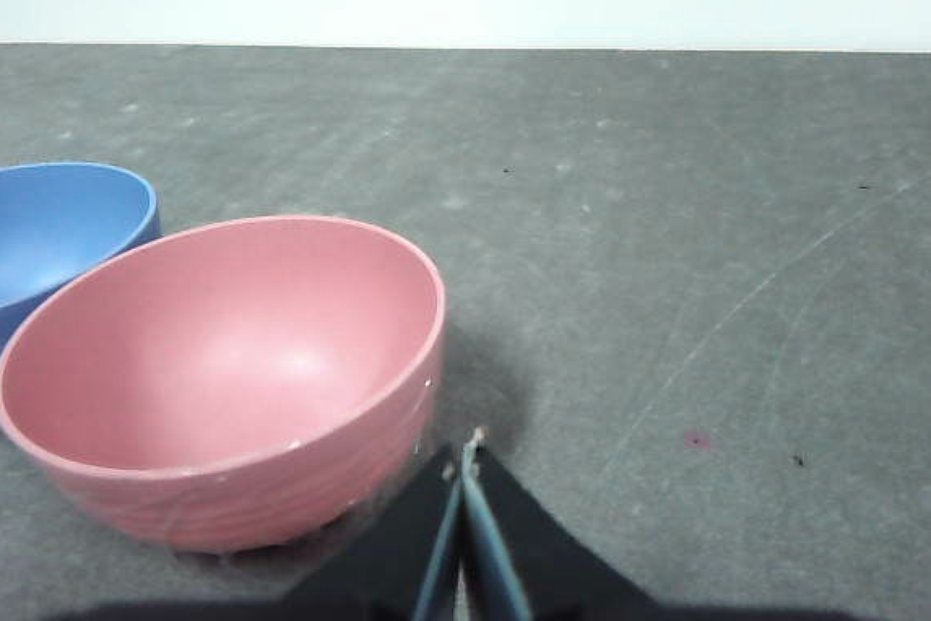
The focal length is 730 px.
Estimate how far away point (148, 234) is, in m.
0.33
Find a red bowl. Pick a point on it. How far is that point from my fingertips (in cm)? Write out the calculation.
Where the fingertips would meet: pixel (462, 461), depth: about 13.4 cm
Red bowl: pixel (229, 373), depth: about 31.7 cm
Forward = object depth - fingertip depth = 31.7 - 13.4 = 18.3 cm
Right of the fingertips: about -10.1 cm
Down from the fingertips: about -0.3 cm
Total distance = sqrt(forward^2 + right^2 + down^2) = sqrt(18.3^2 + (-10.1)^2 + (-0.3)^2) = 20.9 cm
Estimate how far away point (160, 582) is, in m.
0.26
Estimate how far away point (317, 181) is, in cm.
51.7
